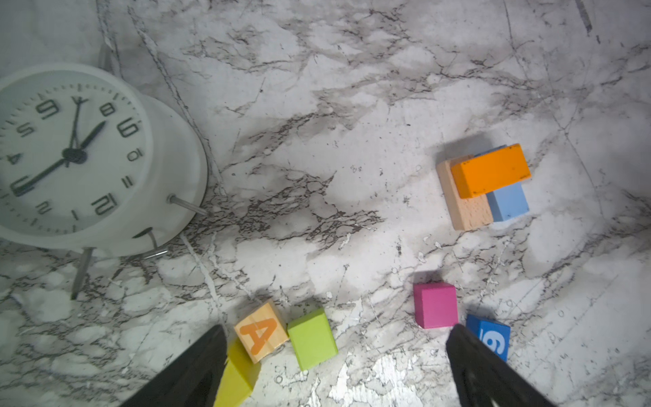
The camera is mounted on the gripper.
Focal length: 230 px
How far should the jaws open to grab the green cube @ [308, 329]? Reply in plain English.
To fit around the green cube @ [308, 329], the fingers should spread 30 millimetres.
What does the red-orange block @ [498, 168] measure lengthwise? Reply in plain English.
The longest measurement of the red-orange block @ [498, 168] is around 61 millimetres.
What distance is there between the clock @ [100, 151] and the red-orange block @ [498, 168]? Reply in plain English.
Going straight from the clock @ [100, 151] to the red-orange block @ [498, 168] covers 280 millimetres.
